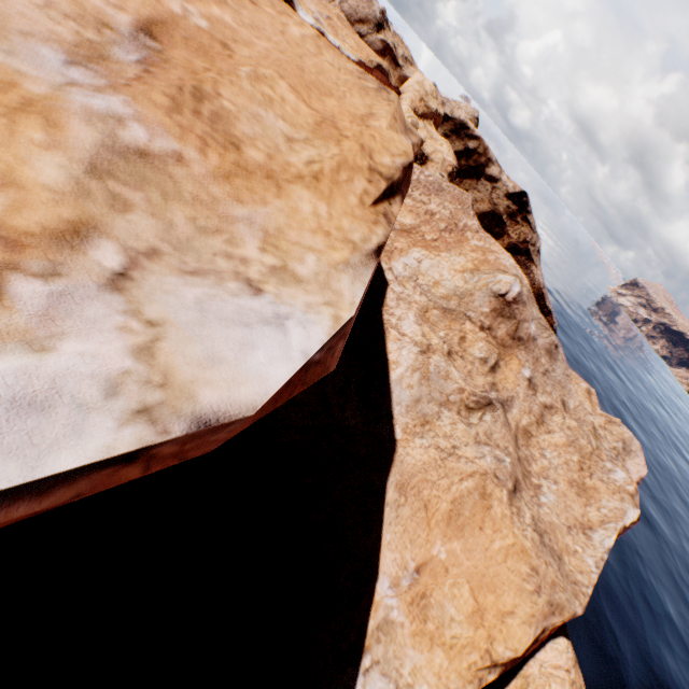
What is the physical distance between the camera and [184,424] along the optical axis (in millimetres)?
2574

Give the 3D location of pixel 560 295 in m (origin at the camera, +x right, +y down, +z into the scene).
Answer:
(48.01, -10.90, 76.62)

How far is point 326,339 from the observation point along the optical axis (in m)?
3.82

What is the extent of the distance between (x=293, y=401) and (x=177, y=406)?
1104 centimetres

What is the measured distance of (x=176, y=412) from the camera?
256 cm

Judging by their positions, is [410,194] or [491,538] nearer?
[491,538]

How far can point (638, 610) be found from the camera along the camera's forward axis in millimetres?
26688

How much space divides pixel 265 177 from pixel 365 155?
225 centimetres

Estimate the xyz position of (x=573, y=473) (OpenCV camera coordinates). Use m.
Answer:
(11.63, 6.54, 17.52)

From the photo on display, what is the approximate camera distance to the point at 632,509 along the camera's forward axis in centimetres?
1702

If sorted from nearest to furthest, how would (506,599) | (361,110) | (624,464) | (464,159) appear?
(361,110) → (506,599) → (624,464) → (464,159)

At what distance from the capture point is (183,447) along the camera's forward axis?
9.05ft

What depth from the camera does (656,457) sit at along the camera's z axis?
54.4 metres

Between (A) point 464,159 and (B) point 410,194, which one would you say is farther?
(A) point 464,159

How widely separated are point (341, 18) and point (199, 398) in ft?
139

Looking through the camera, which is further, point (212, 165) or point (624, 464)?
point (624, 464)

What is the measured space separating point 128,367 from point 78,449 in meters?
0.60

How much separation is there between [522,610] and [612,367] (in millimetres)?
76000

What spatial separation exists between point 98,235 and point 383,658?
1349 centimetres

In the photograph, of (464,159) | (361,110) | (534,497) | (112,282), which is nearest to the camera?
(112,282)

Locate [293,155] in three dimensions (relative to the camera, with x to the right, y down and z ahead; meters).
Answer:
(-0.77, -2.86, 5.21)

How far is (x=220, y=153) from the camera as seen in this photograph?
4.41m

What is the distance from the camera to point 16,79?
324 cm
